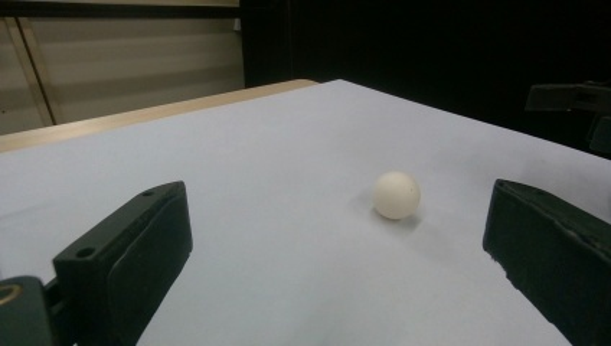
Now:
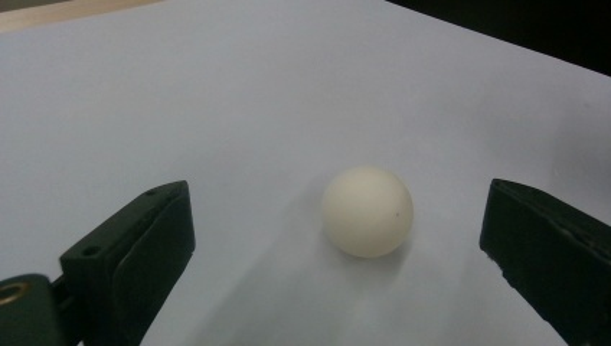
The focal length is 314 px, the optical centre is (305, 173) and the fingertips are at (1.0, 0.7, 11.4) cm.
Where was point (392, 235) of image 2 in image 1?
[408, 204]
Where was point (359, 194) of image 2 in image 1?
[390, 181]
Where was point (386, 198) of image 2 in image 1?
[405, 182]
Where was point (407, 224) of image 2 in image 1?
[417, 196]
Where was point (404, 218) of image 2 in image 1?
[415, 193]
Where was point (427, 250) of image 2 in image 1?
[432, 223]
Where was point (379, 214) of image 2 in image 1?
[401, 189]
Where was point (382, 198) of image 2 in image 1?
[403, 182]
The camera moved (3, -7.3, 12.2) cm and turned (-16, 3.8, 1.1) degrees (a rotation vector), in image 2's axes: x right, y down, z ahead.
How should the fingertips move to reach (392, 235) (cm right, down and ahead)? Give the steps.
Match in image 1: (408, 204)
Lens distortion: small
Corrected for the turn = (408, 204) rotated by (16, -3.8, -1.1) degrees = (386, 114)
Disparity in y = 114 - 235 = -121 px
Pixels from centre = 114 - 173 = -59 px
Depth = (focal length · move down - pixels from centre · move ahead) / disparity = (314 · (-7.3) - (-59) · 12.2) / (-121) = (-2292.2 - (-719.8)) / (-121) = -1572.4 / (-121) = 13.0 cm
Right of the camera = (x - centre x) · depth / focal length = (392 - 305) · 13.0 / 314 = 3.6 cm
Down from the camera = (y - centre y) · depth / focal length = (235 - 173) · 13.0 / 314 = 2.6 cm
From the fingertips = (right, down, depth) - fingertips = (3.6, 2.6, 13.0) - (1.0, 0.7, 11.4) = (2.6, 1.9, 1.6) cm
Is that point where the fingertips would close? no
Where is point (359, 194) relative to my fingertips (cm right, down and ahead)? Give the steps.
Match in image 1: (390, 181)
Lens distortion: small
Corrected for the turn = (390, 181) rotated by (16, -3.8, -1.1) degrees = (370, 91)
Disparity in y = 91 - 194 = -103 px
Pixels from centre = 91 - 173 = -82 px
Depth = (focal length · move down - pixels from centre · move ahead) / disparity = (314 · (-7.3) - (-82) · 12.2) / (-103) = (-2292.2 - (-1000.4)) / (-103) = -1291.8 / (-103) = 12.5 cm
Right of the camera = (x - centre x) · depth / focal length = (359 - 305) · 12.5 / 314 = 2.1 cm
Down from the camera = (y - centre y) · depth / focal length = (194 - 173) · 12.5 / 314 = 0.8 cm
From the fingertips = (right, down, depth) - fingertips = (2.1, 0.8, 12.5) - (1.0, 0.7, 11.4) = (1.1, 0.1, 1.1) cm
Is that point where the fingertips would close? maybe
